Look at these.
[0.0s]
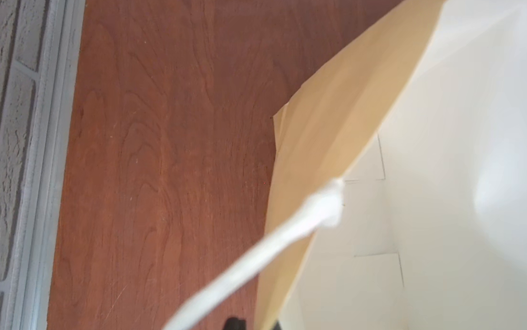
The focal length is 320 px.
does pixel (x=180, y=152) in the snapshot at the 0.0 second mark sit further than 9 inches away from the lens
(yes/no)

Yes

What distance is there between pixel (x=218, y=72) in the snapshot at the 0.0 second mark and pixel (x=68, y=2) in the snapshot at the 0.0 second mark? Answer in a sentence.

The distance from pixel (x=218, y=72) in the snapshot at the 0.0 second mark to pixel (x=68, y=2) in the snapshot at the 0.0 second mark is 10.4 inches.

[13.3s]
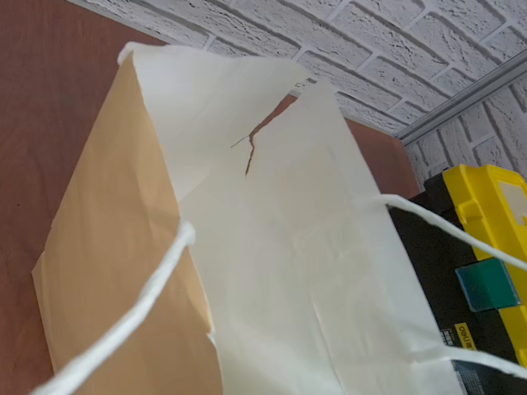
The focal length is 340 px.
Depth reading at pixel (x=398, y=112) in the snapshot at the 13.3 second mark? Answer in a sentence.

The z-distance from the camera to pixel (x=398, y=112) in the snapshot at the 13.3 second mark is 37.4 inches.

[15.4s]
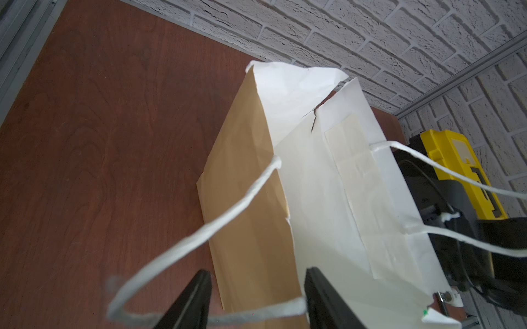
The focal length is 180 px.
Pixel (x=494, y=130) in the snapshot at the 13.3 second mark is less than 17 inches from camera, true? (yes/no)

No

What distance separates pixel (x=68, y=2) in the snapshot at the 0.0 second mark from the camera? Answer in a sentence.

In camera coordinates, pixel (x=68, y=2) in the snapshot at the 0.0 second mark has a depth of 17.8 inches.

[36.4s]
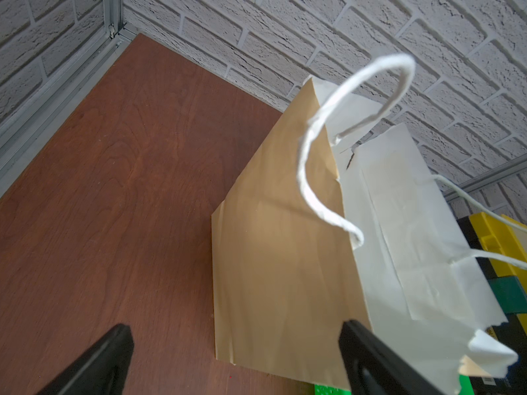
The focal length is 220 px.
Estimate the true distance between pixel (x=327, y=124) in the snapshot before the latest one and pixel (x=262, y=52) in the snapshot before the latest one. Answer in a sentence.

A straight line from pixel (x=327, y=124) in the snapshot before the latest one to pixel (x=262, y=52) in the snapshot before the latest one would be 18.6 inches long.

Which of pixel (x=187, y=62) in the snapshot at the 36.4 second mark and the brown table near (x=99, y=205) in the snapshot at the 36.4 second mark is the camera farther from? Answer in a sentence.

Of pixel (x=187, y=62) in the snapshot at the 36.4 second mark and the brown table near (x=99, y=205) in the snapshot at the 36.4 second mark, the camera is farther from pixel (x=187, y=62) in the snapshot at the 36.4 second mark.

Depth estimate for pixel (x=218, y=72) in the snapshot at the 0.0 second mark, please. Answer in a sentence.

Along the camera's viewing axis, pixel (x=218, y=72) in the snapshot at the 0.0 second mark is 15.6 inches out.

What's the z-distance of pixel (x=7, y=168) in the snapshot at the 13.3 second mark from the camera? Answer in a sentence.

Relative to the camera, pixel (x=7, y=168) in the snapshot at the 13.3 second mark sits at a depth of 12.3 inches.

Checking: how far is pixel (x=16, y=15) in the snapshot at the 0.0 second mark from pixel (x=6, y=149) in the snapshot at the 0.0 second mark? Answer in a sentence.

Taking depth into account, pixel (x=16, y=15) in the snapshot at the 0.0 second mark and pixel (x=6, y=149) in the snapshot at the 0.0 second mark are 6.4 inches apart.

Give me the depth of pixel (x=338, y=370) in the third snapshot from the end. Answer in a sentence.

In camera coordinates, pixel (x=338, y=370) in the third snapshot from the end has a depth of 8.5 inches.

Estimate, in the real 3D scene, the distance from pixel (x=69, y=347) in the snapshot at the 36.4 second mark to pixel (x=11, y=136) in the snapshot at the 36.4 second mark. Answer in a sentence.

distance from pixel (x=69, y=347) in the snapshot at the 36.4 second mark to pixel (x=11, y=136) in the snapshot at the 36.4 second mark is roughly 11.8 inches

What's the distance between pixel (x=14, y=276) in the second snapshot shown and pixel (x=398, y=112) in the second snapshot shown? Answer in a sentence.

The Euclidean distance from pixel (x=14, y=276) in the second snapshot shown to pixel (x=398, y=112) in the second snapshot shown measures 35.1 inches.

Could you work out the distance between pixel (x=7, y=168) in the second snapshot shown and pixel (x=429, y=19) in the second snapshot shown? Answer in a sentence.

A straight line from pixel (x=7, y=168) in the second snapshot shown to pixel (x=429, y=19) in the second snapshot shown would be 28.7 inches long.

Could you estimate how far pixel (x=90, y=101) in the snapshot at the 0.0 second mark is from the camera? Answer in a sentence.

As far as I can tell, pixel (x=90, y=101) in the snapshot at the 0.0 second mark is 16.2 inches from the camera.

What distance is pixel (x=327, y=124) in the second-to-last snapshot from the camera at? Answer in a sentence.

The range from the camera to pixel (x=327, y=124) in the second-to-last snapshot is 8.6 inches.

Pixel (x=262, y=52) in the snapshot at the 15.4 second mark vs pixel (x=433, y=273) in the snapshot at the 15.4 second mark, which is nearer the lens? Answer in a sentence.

Of pixel (x=262, y=52) in the snapshot at the 15.4 second mark and pixel (x=433, y=273) in the snapshot at the 15.4 second mark, the shallower in depth is pixel (x=433, y=273) in the snapshot at the 15.4 second mark.

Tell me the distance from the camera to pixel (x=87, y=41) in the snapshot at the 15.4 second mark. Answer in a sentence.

The distance from the camera to pixel (x=87, y=41) in the snapshot at the 15.4 second mark is 13.9 inches.

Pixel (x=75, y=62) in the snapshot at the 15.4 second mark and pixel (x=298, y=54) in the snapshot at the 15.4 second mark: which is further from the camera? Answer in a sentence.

Of pixel (x=75, y=62) in the snapshot at the 15.4 second mark and pixel (x=298, y=54) in the snapshot at the 15.4 second mark, the one sitting further away is pixel (x=298, y=54) in the snapshot at the 15.4 second mark.

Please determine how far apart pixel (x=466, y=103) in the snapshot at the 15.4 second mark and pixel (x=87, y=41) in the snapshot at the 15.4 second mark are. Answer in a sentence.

The estimated distance from pixel (x=87, y=41) in the snapshot at the 15.4 second mark to pixel (x=466, y=103) in the snapshot at the 15.4 second mark is 43.5 inches.

